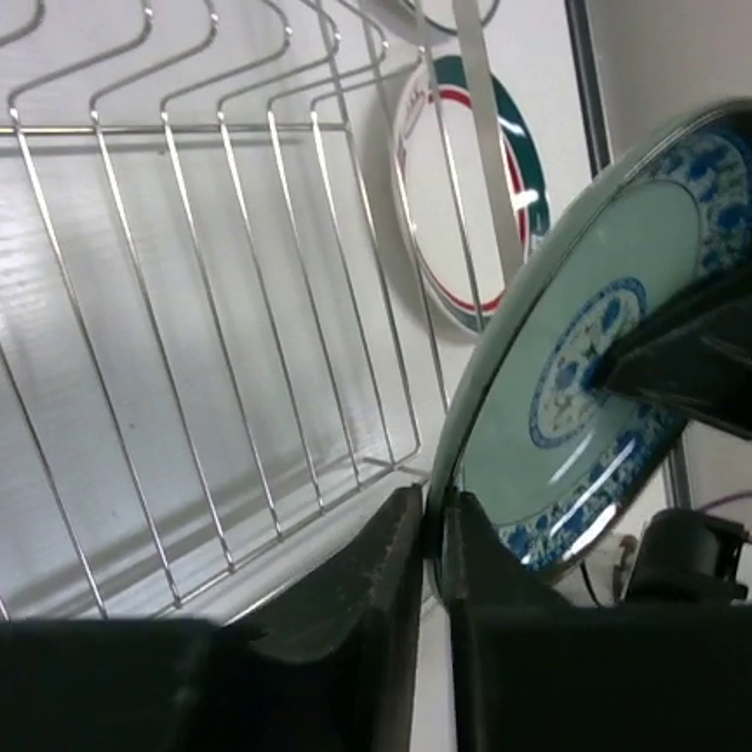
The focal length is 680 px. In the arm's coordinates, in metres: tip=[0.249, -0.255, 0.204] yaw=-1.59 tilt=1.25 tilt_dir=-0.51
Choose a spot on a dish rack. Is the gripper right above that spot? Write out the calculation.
Dish rack: at (181, 361)
Going straight down, the gripper lands at: (26, 503)
Gap right in the picture ≈ 0.062 m
Gap up in the picture ≈ 0.065 m
Picture right, in the arm's axes = (cos(yaw), sin(yaw)) = (cos(-1.59), sin(-1.59)) = (-0.019, -1.000)
Picture up, in the arm's axes = (-sin(yaw), cos(yaw)) = (1.000, -0.019)
Move = gap right × picture right + gap up × picture up = 0.062 × (-0.019, -1.000) + 0.065 × (1.000, -0.019) = (0.064, -0.063) m
Goal = tip + move = (0.249, -0.255) + (0.064, -0.063) = (0.313, -0.318) m
Length of the move = √(0.064² + (-0.063)²) = 0.090 m
Lined up (within 0.02 m)? 0.090 ≥ 0.02, so no
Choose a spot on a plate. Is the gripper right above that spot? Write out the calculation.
Plate: at (429, 225)
Going straight down, the gripper lands at: (26, 503)
Gap right in the picture ≈ 0.237 m
Gap up in the picture ≈ 0.188 m
Picture right, in the arm's axes = (cos(yaw), sin(yaw)) = (cos(-1.59), sin(-1.59)) = (-0.019, -1.000)
Picture up, in the arm's axes = (-sin(yaw), cos(yaw)) = (1.000, -0.019)
Move = gap right × picture right + gap up × picture up = 0.237 × (-0.019, -1.000) + 0.188 × (1.000, -0.019) = (0.183, -0.241) m
Goal = tip + move = (0.249, -0.255) + (0.183, -0.241) = (0.432, -0.496) m
Length of the move = √(0.183² + (-0.241)²) = 0.303 m
Lined up (within 0.02 m)? 0.303 ≥ 0.02, so no
